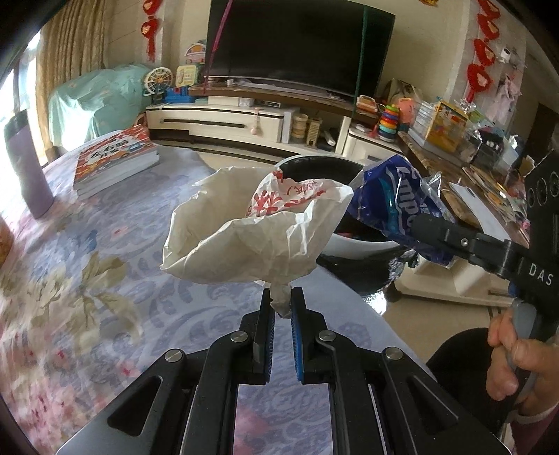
(1) What's the as-the-crow-flies distance from the spot at (x=113, y=137) to the table located at (x=105, y=280)?
Solution: approx. 331 mm
(2) Checking: how far is the spot at (x=300, y=307) from the spot at (x=453, y=251)?
Solution: approx. 108 mm
(3) Depth of the spot at (x=288, y=223) from the viewer?
Solution: approx. 89 mm
(4) Estimate the camera's range to the table located at (x=105, y=280).
Solution: approx. 153 mm
(5) Estimate depth: the spot at (x=113, y=137).
Solution: approx. 300 mm
(6) what's the real distance the spot at (x=253, y=309) to the spot at (x=288, y=223)
Solution: approx. 102 mm
